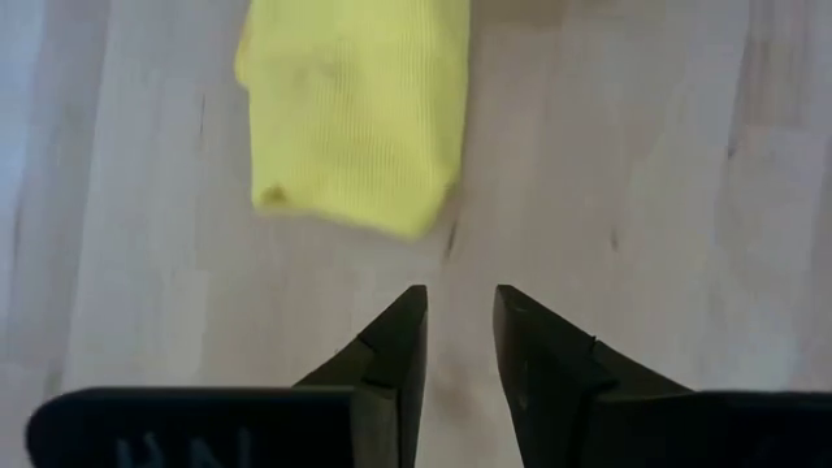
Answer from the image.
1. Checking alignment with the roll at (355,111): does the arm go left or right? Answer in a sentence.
The lateral correction needed for the roll at (355,111) is to the left.
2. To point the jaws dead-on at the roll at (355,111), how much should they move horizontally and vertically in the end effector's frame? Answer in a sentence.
Aligning the claw with the roll at (355,111) in the gripper's own frame takes 0.042 m left and 0.044 m up.
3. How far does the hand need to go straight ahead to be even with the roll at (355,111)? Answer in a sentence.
Depth-wise, along the approach, the roll at (355,111) lies in front of the fingers by 0.116 m.
